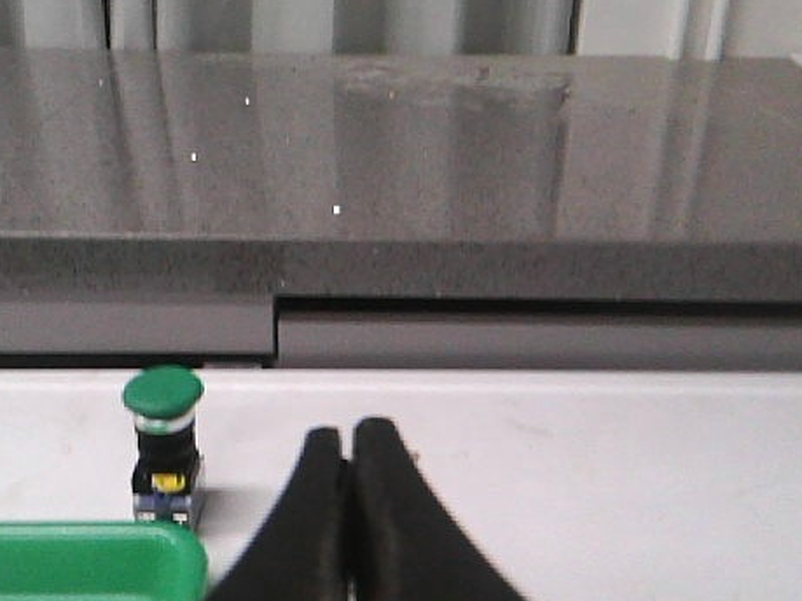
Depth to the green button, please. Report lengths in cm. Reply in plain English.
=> It's about 41 centimeters away.
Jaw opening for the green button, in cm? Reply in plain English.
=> About 4 centimeters, judging by the image.
